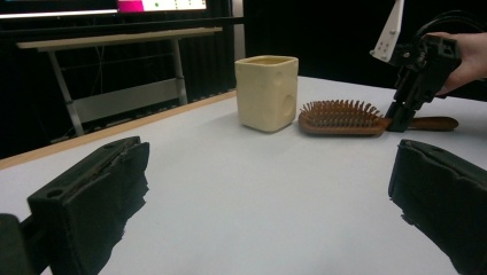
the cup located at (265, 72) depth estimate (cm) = 35.9
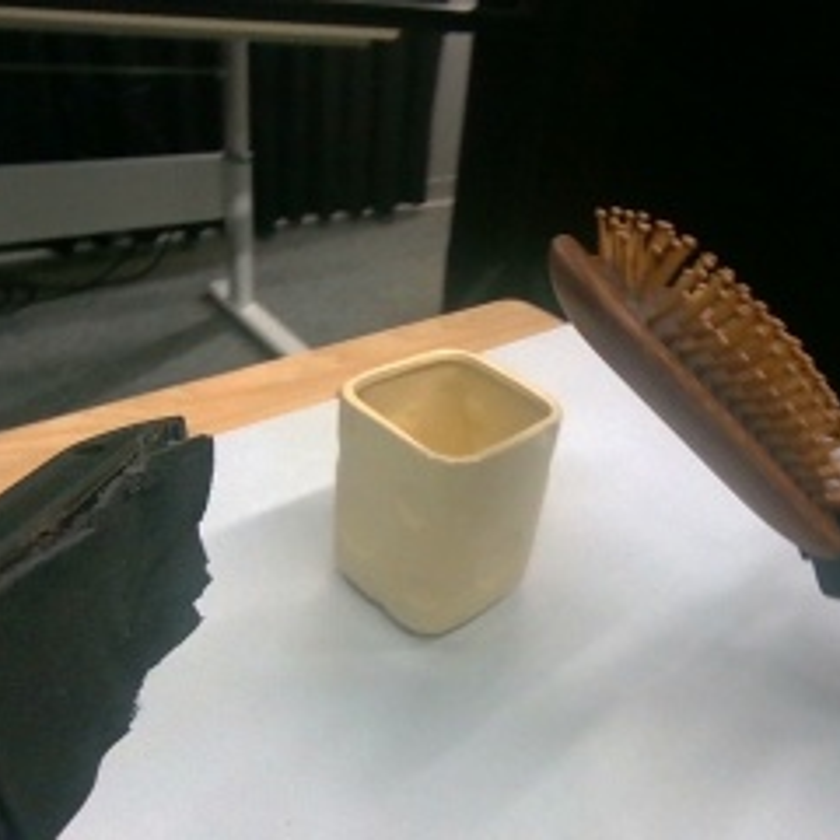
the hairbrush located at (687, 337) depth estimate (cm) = 22.1
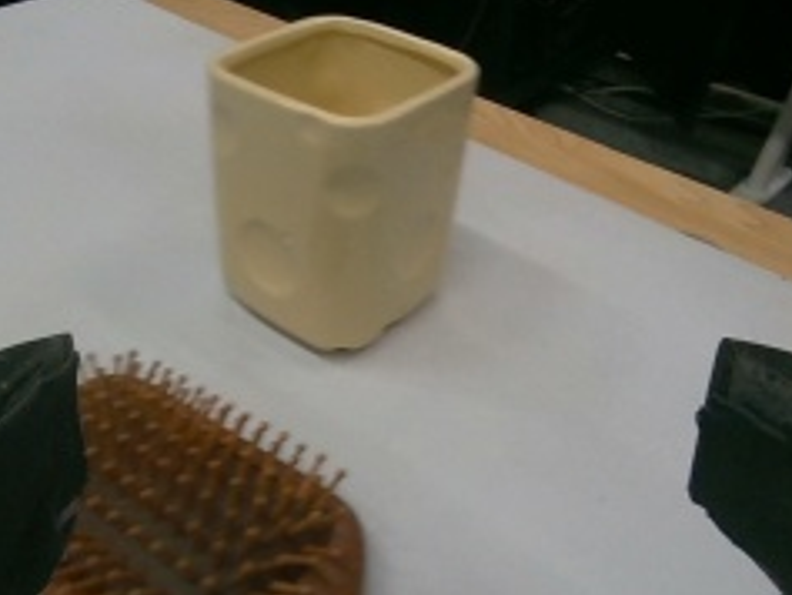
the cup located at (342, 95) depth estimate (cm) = 31.9
